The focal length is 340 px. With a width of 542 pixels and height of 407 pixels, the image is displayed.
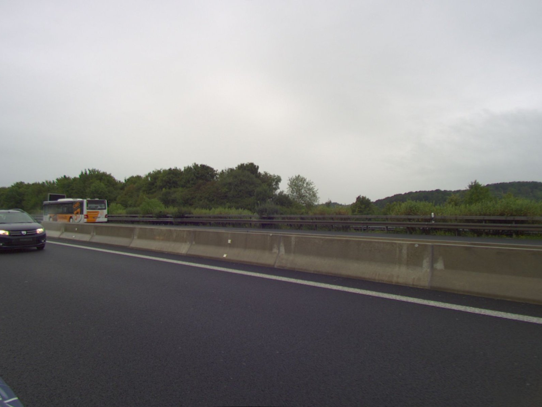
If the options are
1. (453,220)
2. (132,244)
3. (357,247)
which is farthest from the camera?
(453,220)

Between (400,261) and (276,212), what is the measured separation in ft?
75.3

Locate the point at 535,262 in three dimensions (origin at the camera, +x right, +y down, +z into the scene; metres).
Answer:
(4.13, 0.90, 5.54)

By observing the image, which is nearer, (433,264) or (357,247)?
(433,264)

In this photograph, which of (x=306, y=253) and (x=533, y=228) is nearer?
(x=306, y=253)

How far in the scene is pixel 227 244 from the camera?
31.8 ft

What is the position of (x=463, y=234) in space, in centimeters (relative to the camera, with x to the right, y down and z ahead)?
(1128, 174, 2055)

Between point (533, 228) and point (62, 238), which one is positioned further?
point (533, 228)

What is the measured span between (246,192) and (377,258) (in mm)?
60652

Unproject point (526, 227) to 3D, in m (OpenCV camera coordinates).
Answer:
(13.04, 1.18, 18.13)

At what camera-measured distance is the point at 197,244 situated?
10.5 metres

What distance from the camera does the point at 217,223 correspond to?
32.0 meters

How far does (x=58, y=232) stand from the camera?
17284mm

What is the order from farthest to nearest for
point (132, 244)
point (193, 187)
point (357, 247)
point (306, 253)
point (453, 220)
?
1. point (193, 187)
2. point (453, 220)
3. point (132, 244)
4. point (306, 253)
5. point (357, 247)

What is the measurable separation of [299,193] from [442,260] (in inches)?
2750

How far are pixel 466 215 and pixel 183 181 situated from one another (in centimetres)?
6440

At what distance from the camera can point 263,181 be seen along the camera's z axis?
242ft

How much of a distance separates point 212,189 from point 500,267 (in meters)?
67.7

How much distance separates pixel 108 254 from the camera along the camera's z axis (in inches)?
437

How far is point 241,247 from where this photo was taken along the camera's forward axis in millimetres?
9324

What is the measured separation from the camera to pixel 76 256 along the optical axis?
35.1 feet

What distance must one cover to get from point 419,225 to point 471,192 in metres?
26.9

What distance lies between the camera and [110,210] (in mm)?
34324
